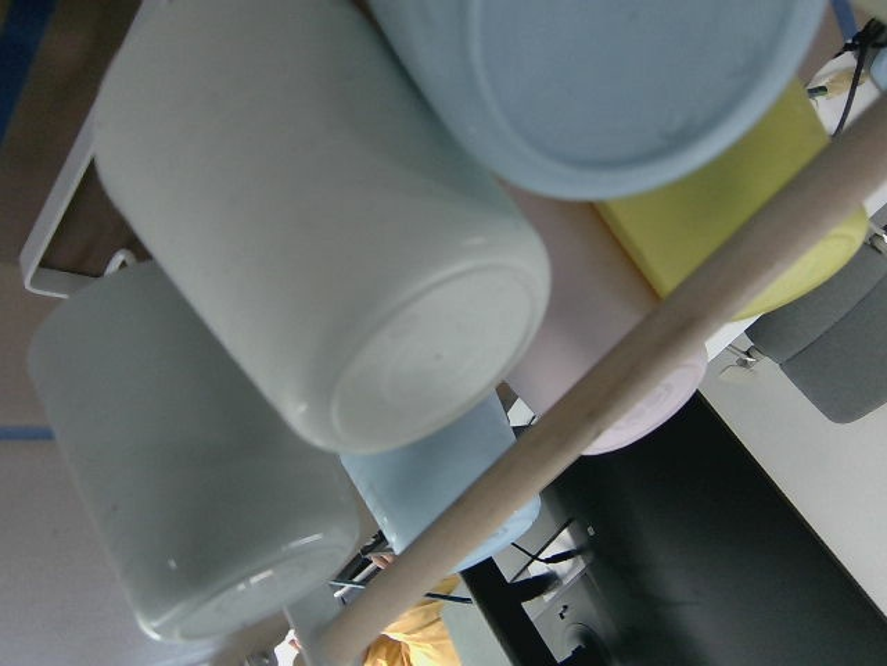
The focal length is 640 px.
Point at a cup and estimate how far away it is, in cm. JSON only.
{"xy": [223, 516], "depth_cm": 14.6}
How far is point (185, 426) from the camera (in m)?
0.151
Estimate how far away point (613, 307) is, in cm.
19.2
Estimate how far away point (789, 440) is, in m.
2.162
